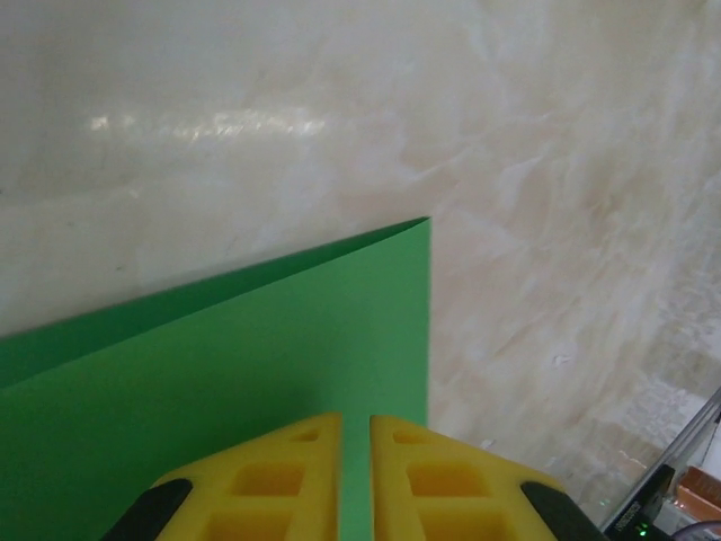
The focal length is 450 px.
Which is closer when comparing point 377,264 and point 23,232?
point 23,232

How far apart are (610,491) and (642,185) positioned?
0.876 ft

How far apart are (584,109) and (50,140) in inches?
5.86

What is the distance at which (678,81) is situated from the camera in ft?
0.601

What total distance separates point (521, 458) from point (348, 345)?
14.6 centimetres

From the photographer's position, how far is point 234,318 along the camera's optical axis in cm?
8.5

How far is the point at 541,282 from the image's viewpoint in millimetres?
164

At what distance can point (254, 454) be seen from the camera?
0.238ft

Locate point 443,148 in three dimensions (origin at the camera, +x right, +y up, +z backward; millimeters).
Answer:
(22, 31, -110)

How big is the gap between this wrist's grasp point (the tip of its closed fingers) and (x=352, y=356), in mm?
20

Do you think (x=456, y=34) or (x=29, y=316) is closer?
(x=29, y=316)

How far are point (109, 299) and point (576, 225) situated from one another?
158mm

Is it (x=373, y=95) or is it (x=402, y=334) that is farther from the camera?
(x=402, y=334)

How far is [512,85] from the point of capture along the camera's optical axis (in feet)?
0.388

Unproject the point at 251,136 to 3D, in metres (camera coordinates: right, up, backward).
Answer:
(-0.018, 0.025, -0.079)

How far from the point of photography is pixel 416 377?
128 millimetres

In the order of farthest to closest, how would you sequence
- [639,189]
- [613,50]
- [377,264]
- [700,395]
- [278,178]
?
[700,395] > [639,189] > [613,50] > [377,264] > [278,178]

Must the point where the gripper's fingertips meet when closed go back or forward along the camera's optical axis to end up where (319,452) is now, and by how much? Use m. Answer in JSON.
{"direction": "back", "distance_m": 0.021}

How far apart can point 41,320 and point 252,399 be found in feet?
0.136

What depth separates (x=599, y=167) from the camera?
0.537 ft

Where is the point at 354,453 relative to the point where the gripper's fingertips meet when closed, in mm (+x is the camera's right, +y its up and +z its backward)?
(0, -14, -26)

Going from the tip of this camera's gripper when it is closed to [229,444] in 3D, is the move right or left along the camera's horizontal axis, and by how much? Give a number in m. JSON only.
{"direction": "left", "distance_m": 0.027}

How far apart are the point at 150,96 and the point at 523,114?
10.0cm

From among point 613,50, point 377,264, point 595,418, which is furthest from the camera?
point 595,418

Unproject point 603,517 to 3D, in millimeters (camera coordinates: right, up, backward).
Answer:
(206, -201, -361)

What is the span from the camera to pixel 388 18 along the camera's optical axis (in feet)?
0.290

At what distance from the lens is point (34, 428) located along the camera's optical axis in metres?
0.068
